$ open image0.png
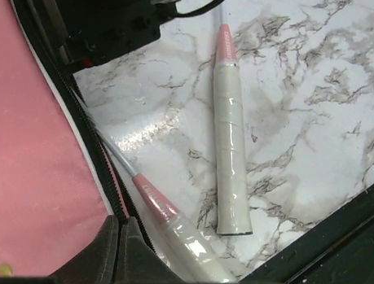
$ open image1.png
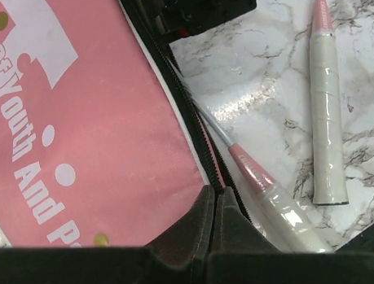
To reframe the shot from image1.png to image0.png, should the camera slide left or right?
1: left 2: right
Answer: 2
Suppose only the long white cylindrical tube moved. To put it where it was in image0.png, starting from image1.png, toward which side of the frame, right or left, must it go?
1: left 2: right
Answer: 1
